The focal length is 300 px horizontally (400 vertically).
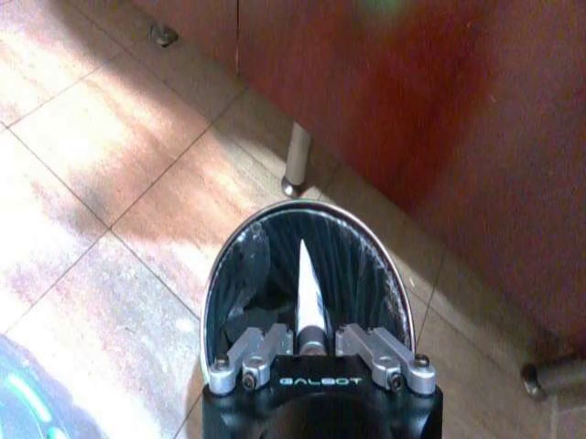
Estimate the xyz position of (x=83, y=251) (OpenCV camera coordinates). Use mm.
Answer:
(-549, 50, 768)

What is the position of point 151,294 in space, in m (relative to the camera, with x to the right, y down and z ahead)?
(-0.369, 0.132, 0.760)

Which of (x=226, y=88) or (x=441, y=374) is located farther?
(x=226, y=88)

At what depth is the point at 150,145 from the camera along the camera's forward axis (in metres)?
0.91

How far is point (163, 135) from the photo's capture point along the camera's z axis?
0.93 metres

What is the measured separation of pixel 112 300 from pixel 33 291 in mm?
178

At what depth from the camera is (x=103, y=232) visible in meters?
0.79

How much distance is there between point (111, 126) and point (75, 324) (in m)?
0.46

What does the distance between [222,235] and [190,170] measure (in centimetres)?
19.3

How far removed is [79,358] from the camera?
26.80 inches

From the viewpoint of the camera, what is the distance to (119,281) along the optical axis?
75.8cm

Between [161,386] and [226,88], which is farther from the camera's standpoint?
[226,88]

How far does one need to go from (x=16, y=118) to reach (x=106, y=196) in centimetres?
33.9

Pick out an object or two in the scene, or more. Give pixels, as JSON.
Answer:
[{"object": "white tube", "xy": [308, 288]}]

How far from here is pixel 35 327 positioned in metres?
0.69

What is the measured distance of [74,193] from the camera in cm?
81.8

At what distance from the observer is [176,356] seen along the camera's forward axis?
2.357 feet
